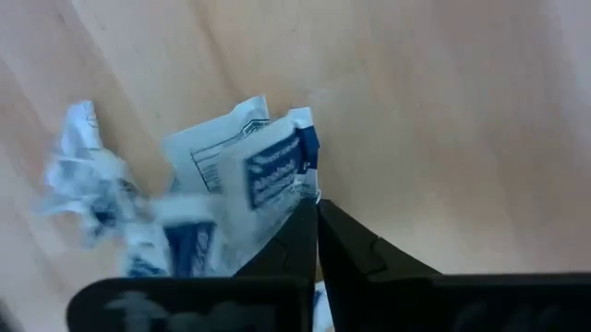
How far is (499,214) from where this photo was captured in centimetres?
9.8

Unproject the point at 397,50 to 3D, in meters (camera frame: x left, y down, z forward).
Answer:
(-0.031, -0.035, 0.091)

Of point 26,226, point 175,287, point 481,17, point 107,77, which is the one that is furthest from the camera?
point 26,226

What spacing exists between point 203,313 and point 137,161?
103 millimetres

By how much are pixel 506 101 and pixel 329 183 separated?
0.197 ft

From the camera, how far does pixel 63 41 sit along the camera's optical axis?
0.376 feet

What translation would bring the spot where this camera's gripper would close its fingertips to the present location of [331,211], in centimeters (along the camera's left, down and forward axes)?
(-0.1, -0.4, -1.6)

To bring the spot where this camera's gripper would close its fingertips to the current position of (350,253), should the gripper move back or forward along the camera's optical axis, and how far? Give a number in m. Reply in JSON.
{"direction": "back", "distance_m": 0.042}

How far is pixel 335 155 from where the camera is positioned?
104 millimetres

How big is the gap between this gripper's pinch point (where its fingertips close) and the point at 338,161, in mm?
20

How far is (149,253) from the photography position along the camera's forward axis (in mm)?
123

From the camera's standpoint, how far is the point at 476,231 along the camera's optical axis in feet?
0.331

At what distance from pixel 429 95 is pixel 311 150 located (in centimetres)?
4.1

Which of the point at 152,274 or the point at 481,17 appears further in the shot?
the point at 152,274

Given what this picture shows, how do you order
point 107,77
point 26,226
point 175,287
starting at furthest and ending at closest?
point 26,226
point 107,77
point 175,287

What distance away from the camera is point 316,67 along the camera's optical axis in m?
0.098

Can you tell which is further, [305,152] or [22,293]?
[22,293]

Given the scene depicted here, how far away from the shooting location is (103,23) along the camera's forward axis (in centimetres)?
10.9

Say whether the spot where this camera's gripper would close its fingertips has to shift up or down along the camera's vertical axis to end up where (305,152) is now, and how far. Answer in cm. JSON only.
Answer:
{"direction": "up", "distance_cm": 2.2}

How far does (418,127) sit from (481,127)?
18 millimetres

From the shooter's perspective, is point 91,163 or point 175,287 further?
point 91,163

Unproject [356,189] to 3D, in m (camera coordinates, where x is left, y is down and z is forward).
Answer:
(-0.022, 0.009, 0.106)

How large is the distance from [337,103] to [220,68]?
4.2cm

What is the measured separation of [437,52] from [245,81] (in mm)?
62

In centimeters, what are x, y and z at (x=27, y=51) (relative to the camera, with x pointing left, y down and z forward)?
(10.7, -4.5, 11.9)

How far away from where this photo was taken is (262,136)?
0.101 meters

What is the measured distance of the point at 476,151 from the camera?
0.094 meters
